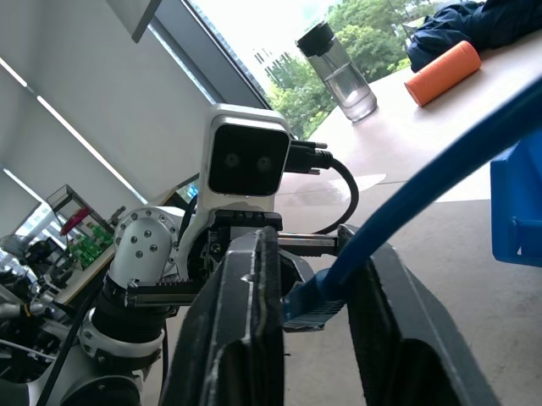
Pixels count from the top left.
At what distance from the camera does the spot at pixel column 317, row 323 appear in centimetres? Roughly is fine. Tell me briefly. 10 centimetres from the camera.
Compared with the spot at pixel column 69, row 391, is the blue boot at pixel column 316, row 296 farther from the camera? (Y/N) N
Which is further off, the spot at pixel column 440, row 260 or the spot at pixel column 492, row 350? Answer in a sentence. The spot at pixel column 440, row 260 sits farther back.
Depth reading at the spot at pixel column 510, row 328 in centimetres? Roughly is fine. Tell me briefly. 20 centimetres, roughly.
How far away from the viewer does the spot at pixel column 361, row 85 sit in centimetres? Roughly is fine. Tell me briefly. Close to 65 centimetres.
